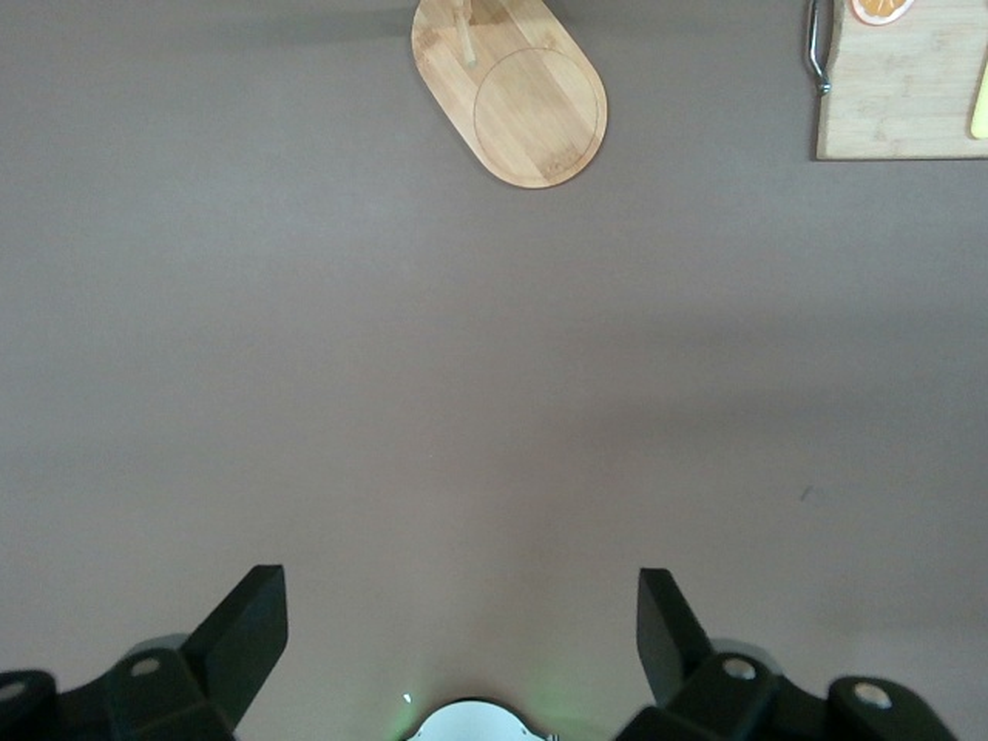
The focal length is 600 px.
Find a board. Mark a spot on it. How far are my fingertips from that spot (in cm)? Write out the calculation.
Where the fingertips would meet: pixel (461, 603), depth ≈ 16.4 cm
Board: pixel (510, 77), depth ≈ 56.7 cm
Ahead = object depth − fingertip depth = 56.7 − 16.4 = 40.3 cm
Right of the fingertips ≈ 2.1 cm
Down from the fingertips ≈ -34.7 cm
Total distance = √(ahead² + right² + down²) = √(40.3² + 2.1² + (-34.7)²) = 53.2 cm
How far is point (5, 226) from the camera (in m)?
0.612
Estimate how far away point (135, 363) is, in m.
0.640
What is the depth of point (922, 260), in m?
0.606
